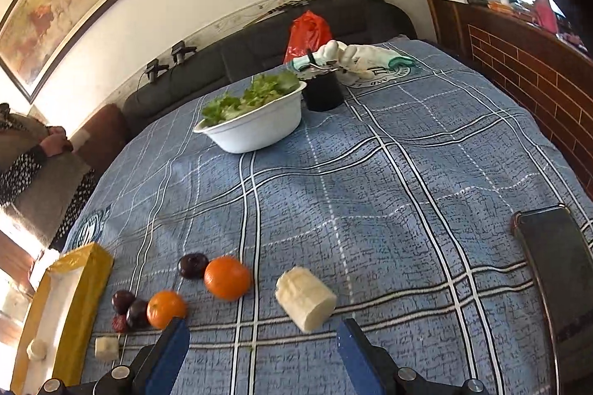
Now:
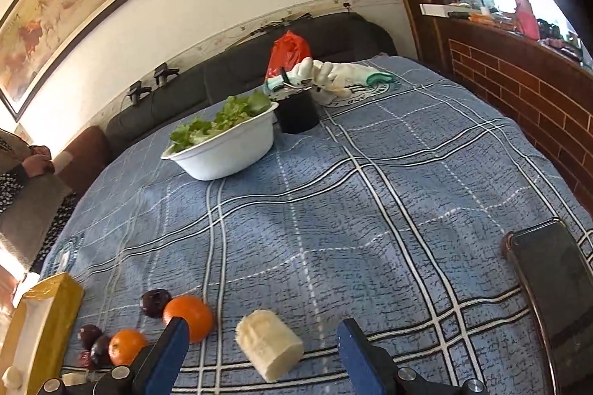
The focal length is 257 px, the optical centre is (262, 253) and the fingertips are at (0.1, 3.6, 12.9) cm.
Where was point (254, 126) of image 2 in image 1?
[285, 103]
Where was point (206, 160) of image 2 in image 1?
[238, 134]
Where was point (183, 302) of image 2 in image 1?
[220, 264]
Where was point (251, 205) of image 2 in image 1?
[283, 176]
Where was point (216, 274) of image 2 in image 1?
[252, 238]
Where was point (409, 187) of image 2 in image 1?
[429, 165]
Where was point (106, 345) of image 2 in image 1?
[143, 308]
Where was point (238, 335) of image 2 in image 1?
[278, 289]
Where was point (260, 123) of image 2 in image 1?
[290, 101]
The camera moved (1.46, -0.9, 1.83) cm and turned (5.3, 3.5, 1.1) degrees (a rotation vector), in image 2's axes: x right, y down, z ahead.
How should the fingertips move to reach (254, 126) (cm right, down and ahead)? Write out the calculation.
In image 1: (285, 103)
Lens distortion: too large to triangulate
Estimated depth ≈ 23.4 cm
Right of the camera ≈ -0.7 cm
Down from the camera ≈ -12.7 cm
Offset = (right, down, depth) - fingertips = (-0.7, -12.7, 23.4) - (0.1, 3.6, 12.9) = (-0.8, -16.3, 10.5) cm
If I closed now, would that point be between the fingertips? no
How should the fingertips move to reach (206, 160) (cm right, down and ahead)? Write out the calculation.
In image 1: (238, 134)
Lens distortion: too large to triangulate
Estimated depth ≈ 25.1 cm
Right of the camera ≈ -5.8 cm
Down from the camera ≈ -9.7 cm
Offset = (right, down, depth) - fingertips = (-5.8, -9.7, 25.1) - (0.1, 3.6, 12.9) = (-5.9, -13.3, 12.2) cm
If I closed now, would that point be between the fingertips? no
